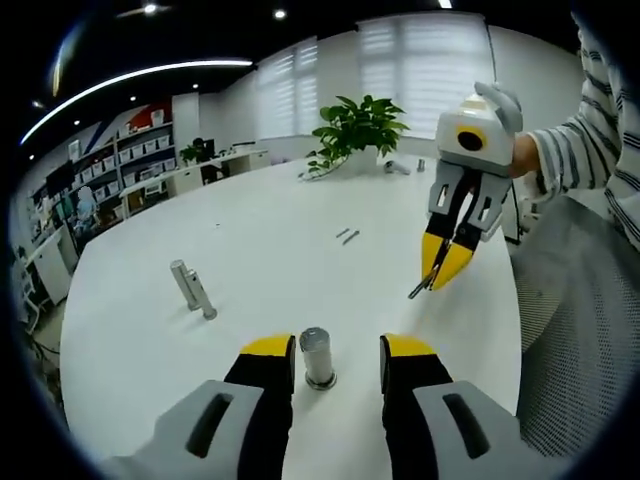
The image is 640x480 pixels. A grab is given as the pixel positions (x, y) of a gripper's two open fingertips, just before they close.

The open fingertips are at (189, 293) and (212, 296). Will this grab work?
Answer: Yes

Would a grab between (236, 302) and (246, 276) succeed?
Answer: No

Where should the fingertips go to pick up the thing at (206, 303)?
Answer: [[189, 293], [212, 296]]

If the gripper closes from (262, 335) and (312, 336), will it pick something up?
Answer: No

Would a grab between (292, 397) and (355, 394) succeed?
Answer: No

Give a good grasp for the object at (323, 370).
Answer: [[278, 365], [357, 353]]

